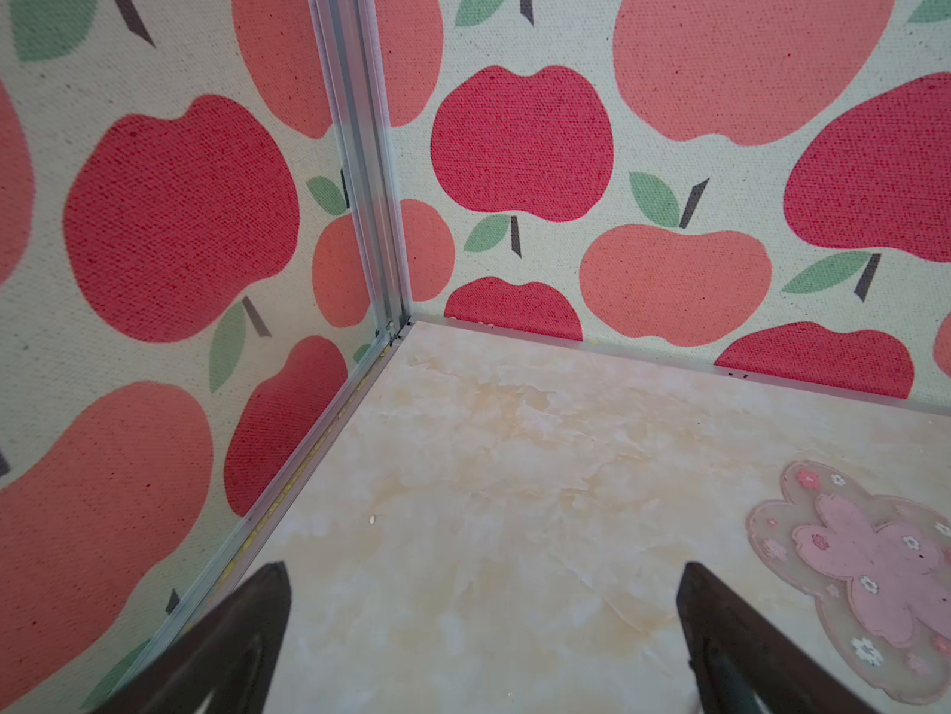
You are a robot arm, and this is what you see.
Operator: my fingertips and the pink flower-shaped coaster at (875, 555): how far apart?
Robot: approximately 35.3 cm
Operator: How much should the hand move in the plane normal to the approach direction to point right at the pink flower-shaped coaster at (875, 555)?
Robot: 28.3 cm right; 16.3 cm down
